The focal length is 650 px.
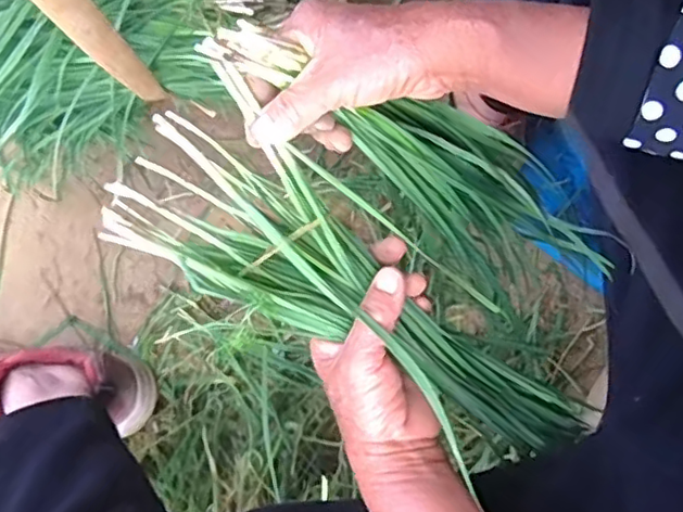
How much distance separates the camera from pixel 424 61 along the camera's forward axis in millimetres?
335

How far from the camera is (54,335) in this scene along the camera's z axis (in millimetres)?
784

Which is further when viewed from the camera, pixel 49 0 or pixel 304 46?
pixel 49 0

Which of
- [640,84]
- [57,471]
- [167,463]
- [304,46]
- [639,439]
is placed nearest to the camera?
[640,84]

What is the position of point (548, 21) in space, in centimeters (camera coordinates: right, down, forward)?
(10.5, -11.8, 32.3)

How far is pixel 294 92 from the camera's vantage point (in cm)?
35.5

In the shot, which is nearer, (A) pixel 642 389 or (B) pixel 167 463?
(A) pixel 642 389

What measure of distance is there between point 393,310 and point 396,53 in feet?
0.478

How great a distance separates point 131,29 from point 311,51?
0.359 meters

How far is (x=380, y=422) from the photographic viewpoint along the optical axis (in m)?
0.384

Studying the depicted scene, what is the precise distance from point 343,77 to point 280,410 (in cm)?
46.6

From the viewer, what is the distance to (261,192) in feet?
1.301

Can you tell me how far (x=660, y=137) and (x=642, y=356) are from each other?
0.158 m

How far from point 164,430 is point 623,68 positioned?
0.600 m

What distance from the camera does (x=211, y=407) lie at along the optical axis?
0.741m

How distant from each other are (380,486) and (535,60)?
0.251 metres

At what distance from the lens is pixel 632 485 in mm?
384

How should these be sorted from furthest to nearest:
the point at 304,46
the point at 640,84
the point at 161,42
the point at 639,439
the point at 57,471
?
the point at 161,42
the point at 57,471
the point at 639,439
the point at 304,46
the point at 640,84

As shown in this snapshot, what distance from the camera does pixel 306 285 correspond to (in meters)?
0.399

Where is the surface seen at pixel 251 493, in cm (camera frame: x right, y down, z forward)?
(-8.5, 22.6, 62.9)

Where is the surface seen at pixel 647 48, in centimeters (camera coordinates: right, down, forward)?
(14.8, -10.0, 30.8)

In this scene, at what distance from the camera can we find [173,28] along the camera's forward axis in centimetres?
64.5

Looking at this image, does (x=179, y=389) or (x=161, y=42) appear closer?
(x=161, y=42)
